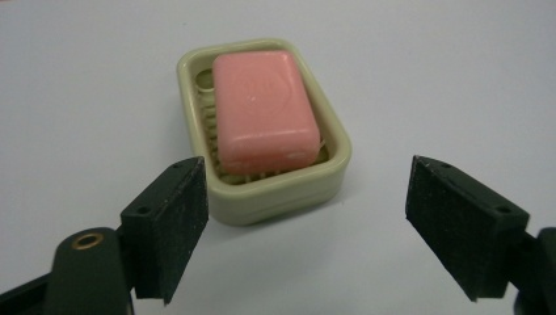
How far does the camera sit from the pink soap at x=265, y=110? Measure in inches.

6.0 in

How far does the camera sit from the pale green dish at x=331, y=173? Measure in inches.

5.8 in

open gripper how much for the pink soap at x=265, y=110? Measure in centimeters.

5.1 cm

